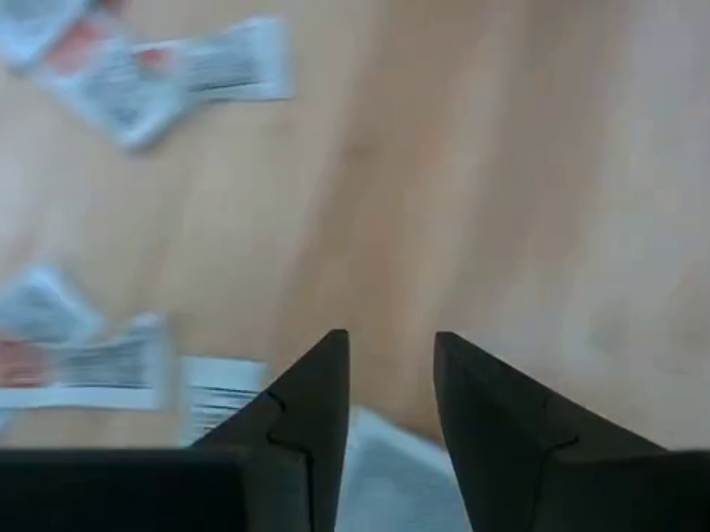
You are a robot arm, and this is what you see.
In the actual world, pixel (691, 237) is how far from pixel (490, 154)?
A: 3.2 cm
B: 6.4 cm
=> B
Range to pixel (624, 124)?
A: 15.2 cm
B: 30.8 cm
=> A
Can you tell how far pixel (497, 417) is from the camera?
A: 13.7 cm
B: 7.2 cm
=> B
Camera-to-pixel (691, 237) range?
A: 3.9 cm
B: 14.5 cm
C: 7.5 cm
=> B
Checking: how far is pixel (240, 220) from my camera right now?
A: 15.3 cm
B: 10.3 cm
=> A
